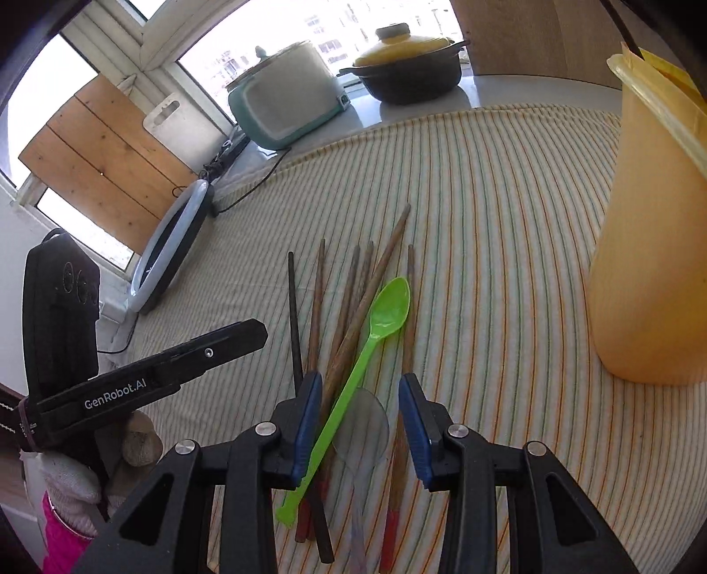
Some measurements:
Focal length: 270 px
Prompt: From where the camera is, is the green spoon at x=353, y=379 the more distant one compared to the point at x=131, y=277?
Response: No

Prompt: So how far is the point at x=213, y=145 from the green spoon at x=353, y=379?
Response: Around 0.705m

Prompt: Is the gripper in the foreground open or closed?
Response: Open

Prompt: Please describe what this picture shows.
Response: A black gripper with blue-tipped jaws is positioned over a striped cloth holding a bright green spoon, a translucent spoon and several chopsticks, with a yellow-lidded pot and other household items near the windows.

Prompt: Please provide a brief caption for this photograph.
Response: Gripper above spoons and chopsticks

